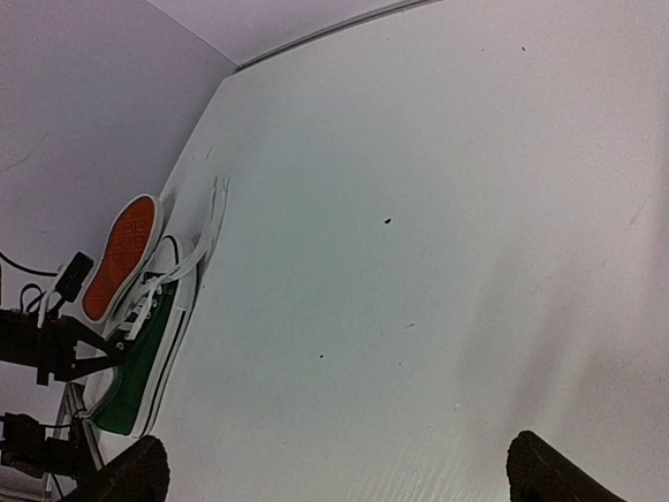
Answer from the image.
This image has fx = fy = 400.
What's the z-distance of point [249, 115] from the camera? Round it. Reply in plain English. About 55 cm from the camera.
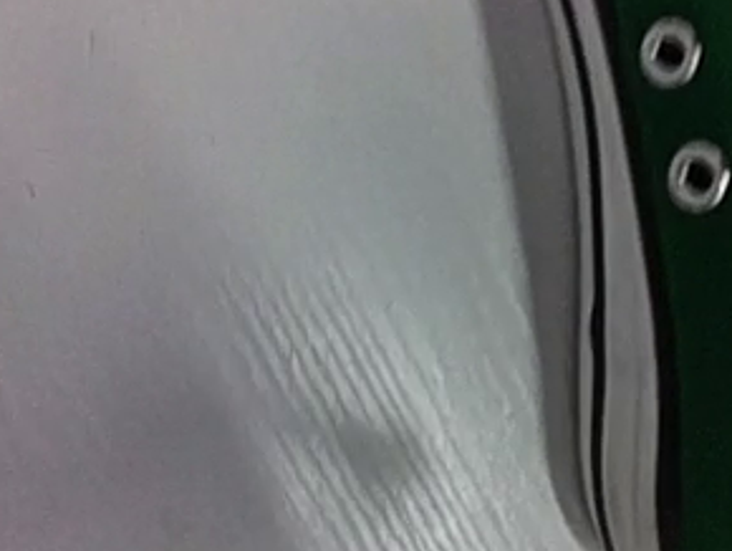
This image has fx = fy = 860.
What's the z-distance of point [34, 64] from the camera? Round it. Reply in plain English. About 12 cm from the camera.
